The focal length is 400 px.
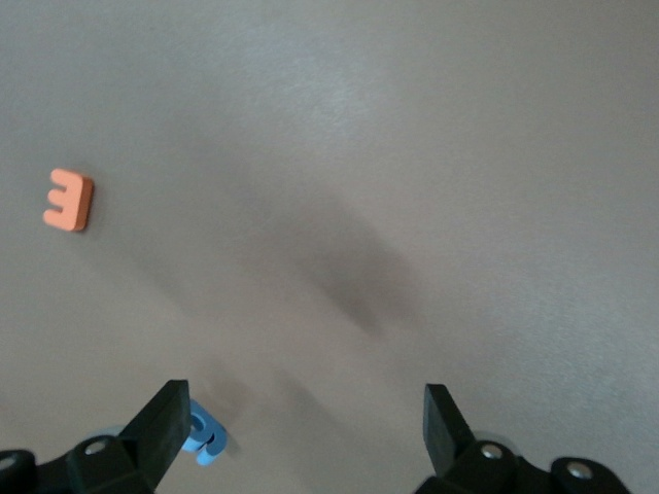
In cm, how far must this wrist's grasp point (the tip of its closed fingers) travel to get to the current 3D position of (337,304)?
5.8

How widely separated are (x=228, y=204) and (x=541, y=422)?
0.644ft

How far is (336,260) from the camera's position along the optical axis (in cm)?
20.7

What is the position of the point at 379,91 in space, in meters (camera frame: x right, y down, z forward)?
(0.023, -0.078, 0.194)

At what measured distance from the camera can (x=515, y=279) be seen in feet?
0.637

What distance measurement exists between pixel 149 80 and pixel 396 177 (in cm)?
14.1

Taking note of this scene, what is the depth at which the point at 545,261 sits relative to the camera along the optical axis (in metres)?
0.191

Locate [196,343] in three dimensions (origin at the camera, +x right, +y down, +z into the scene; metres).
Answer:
(-0.077, 0.052, 0.224)

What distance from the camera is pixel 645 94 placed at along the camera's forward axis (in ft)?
0.580

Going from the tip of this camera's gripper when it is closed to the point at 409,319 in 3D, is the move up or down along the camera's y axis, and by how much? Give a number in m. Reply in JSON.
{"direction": "up", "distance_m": 0.027}

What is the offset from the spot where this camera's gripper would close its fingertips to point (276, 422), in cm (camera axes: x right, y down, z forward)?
(-2.1, 3.3, 5.8)

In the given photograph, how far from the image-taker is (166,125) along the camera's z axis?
21.3 centimetres

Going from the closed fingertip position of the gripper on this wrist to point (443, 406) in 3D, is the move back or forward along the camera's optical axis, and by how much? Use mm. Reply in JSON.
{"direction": "back", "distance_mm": 33}

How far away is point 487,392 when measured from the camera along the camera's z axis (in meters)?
0.202

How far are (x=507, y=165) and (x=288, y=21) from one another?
12.8cm

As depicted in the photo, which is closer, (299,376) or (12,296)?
(299,376)

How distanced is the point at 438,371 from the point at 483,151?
0.366 feet

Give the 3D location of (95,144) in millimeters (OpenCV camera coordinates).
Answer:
(-133, -60, 221)

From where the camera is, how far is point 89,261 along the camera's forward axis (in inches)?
9.04

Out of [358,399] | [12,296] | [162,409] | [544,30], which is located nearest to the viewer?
[162,409]

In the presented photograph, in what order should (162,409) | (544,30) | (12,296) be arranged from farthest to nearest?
(12,296), (544,30), (162,409)

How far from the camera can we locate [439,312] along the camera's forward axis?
0.202m

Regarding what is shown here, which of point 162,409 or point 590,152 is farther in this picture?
point 590,152

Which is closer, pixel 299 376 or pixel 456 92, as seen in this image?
pixel 456 92

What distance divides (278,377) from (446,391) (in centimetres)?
10.6

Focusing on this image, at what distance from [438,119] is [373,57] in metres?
0.044

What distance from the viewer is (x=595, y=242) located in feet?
0.613
